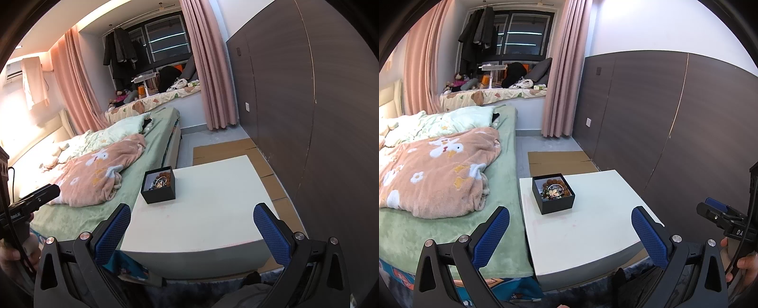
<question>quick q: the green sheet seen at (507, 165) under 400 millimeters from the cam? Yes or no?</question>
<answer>No.</answer>
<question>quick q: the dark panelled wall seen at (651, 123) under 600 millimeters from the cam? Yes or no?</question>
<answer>No.</answer>
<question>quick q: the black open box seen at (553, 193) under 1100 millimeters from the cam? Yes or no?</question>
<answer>Yes.</answer>
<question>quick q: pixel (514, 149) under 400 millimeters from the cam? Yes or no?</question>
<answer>No.</answer>
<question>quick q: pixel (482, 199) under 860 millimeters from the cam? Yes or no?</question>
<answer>Yes.</answer>
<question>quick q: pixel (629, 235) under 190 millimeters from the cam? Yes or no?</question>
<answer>No.</answer>
